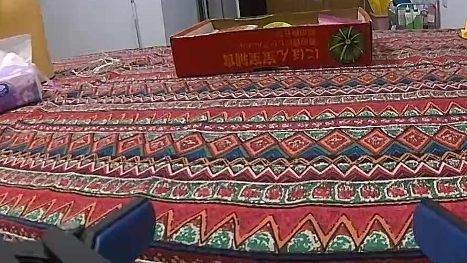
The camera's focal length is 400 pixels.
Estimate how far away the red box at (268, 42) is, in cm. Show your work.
Actual span ~ 32.3 cm
Edge pixels: (172, 50), (371, 35)
Span in pixels = sqrt((371 - 172)**2 + (50 - 35)**2) = 200 px
Distance = focal length * actual span / span in pixels = 400 * 32.3 / 200 = 64.6 cm
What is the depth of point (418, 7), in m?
2.172
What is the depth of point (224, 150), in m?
0.367
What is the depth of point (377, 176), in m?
0.297
